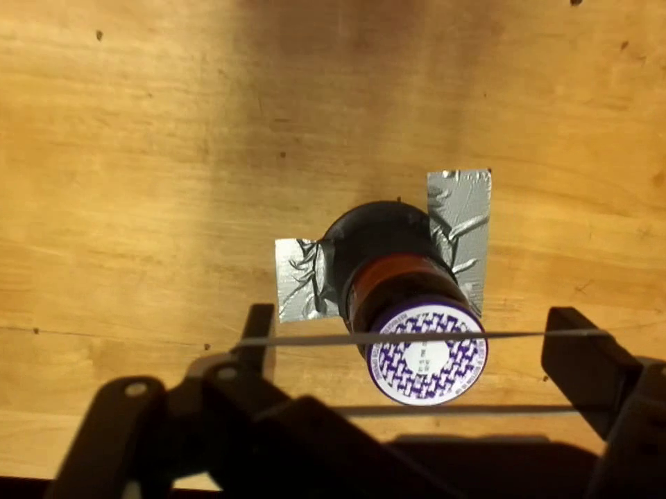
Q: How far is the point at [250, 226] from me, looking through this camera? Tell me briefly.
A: The estimated depth of the point at [250, 226] from the camera is 383 mm.
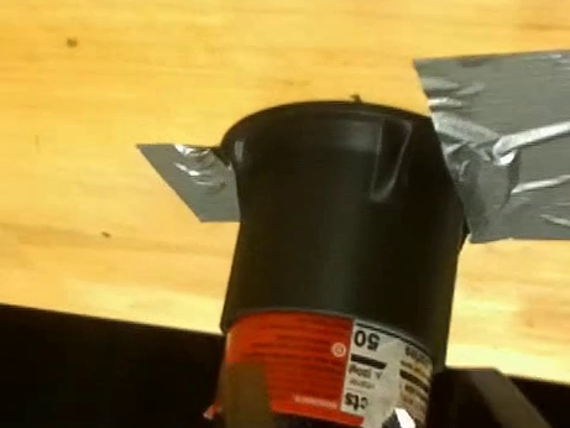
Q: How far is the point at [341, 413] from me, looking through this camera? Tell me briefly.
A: The estimated depth of the point at [341, 413] from the camera is 281 mm.
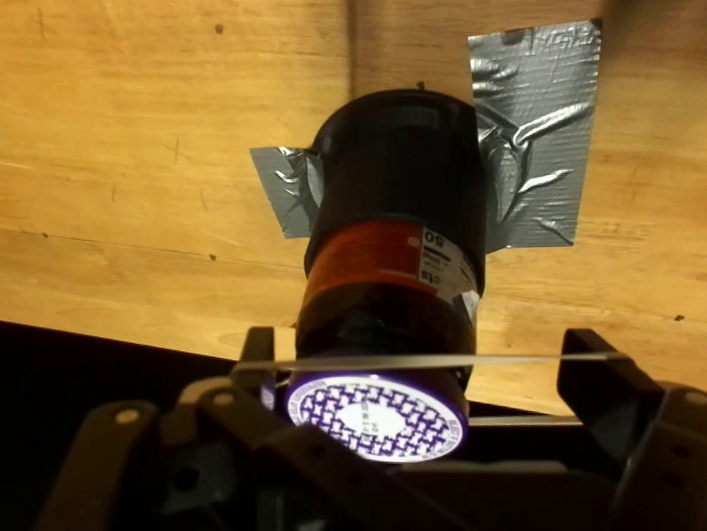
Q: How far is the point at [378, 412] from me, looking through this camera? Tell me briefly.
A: The estimated depth of the point at [378, 412] from the camera is 186 mm.
